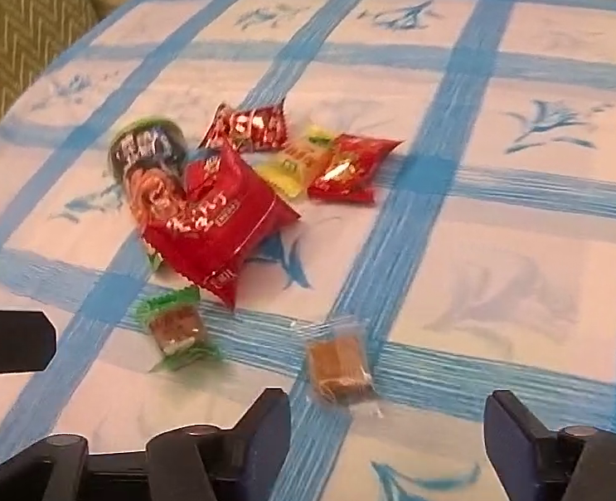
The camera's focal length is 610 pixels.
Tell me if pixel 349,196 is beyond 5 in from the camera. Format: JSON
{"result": true}
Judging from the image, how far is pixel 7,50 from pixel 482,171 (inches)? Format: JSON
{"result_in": 43}
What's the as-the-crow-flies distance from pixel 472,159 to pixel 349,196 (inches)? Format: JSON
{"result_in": 3}
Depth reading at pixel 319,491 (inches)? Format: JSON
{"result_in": 8}
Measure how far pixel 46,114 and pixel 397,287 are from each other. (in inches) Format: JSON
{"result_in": 13}
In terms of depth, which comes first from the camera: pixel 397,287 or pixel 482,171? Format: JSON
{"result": "pixel 397,287"}
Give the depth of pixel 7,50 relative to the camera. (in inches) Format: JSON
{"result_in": 43}
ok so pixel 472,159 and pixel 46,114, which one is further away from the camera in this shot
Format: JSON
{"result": "pixel 46,114"}
